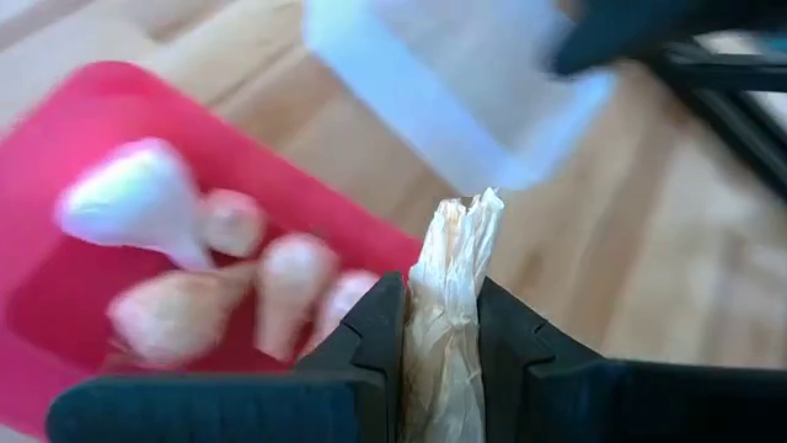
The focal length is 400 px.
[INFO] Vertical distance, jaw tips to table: 5.3 inches.
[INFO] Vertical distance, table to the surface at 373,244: 2.0 inches.
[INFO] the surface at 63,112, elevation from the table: 2.4 inches.
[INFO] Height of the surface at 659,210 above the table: 0.0 inches.
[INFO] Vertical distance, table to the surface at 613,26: 6.6 inches.
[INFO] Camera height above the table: 9.2 inches.
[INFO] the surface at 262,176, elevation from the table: 2.0 inches.
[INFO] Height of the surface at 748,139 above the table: 0.7 inches.
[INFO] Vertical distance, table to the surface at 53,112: 2.5 inches.
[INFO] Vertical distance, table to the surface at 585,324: 0.0 inches.
